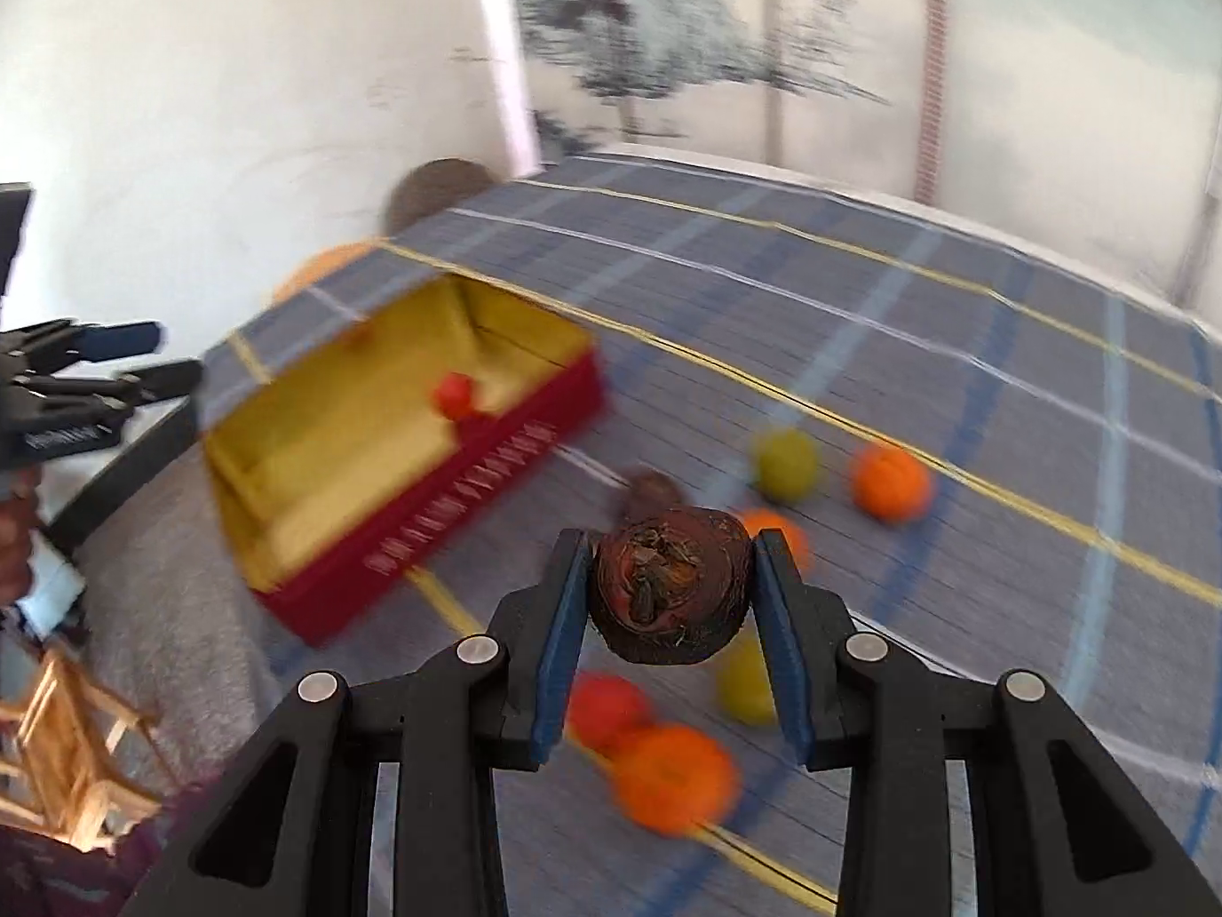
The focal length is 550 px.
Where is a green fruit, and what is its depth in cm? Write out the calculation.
Pixel: (784, 457)
Opposite edges: (783, 429), (789, 504)
Size in the image = sqrt((789 - 783)^2 + (504 - 429)^2) = 75 px
Physical size ≈ 3.7 cm
Distance = focal length * physical size / size in the image = 550 * 3.7 / 75 = 27.1 cm
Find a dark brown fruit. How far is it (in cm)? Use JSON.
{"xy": [670, 585], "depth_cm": 10.3}
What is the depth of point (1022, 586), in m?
0.22
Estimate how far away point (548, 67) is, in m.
1.51
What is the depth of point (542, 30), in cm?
141.4
